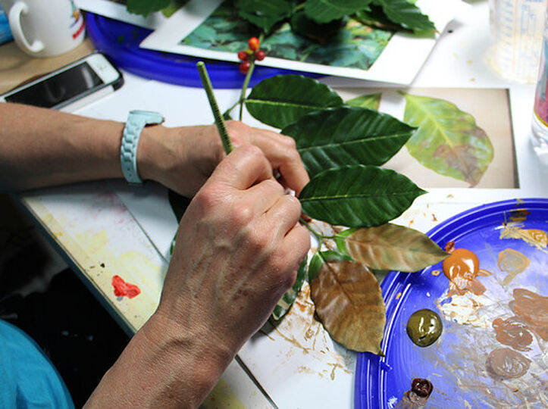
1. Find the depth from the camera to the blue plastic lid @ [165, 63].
80.0cm.
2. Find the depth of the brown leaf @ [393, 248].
61.1cm.
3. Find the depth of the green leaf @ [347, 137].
65.4cm.
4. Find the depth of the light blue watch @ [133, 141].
69.0cm.
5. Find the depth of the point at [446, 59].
77.2cm.
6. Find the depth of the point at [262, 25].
79.6cm.
